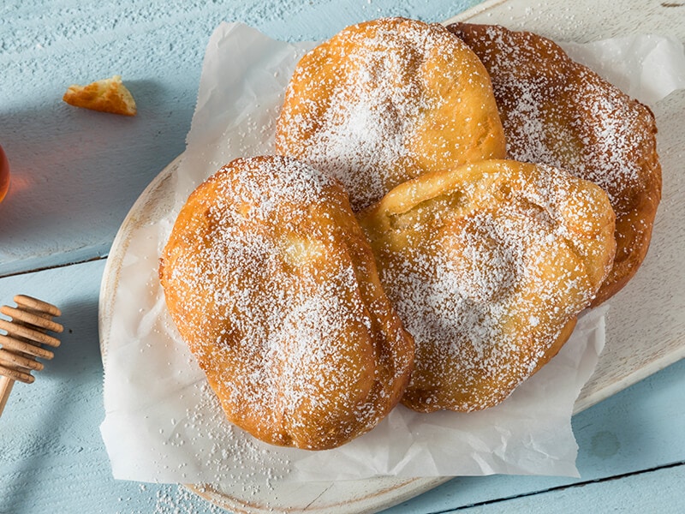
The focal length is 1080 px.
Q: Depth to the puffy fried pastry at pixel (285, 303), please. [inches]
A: 15.7 inches from the camera.
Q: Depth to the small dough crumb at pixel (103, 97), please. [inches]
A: 19.1 inches from the camera.
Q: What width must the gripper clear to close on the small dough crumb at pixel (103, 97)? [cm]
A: Around 1.4 centimetres across.
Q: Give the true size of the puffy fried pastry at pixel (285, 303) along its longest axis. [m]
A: Roughly 0.110 metres at its longest.
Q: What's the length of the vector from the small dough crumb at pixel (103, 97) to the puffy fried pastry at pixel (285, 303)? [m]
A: Roughly 0.152 metres in a straight line.
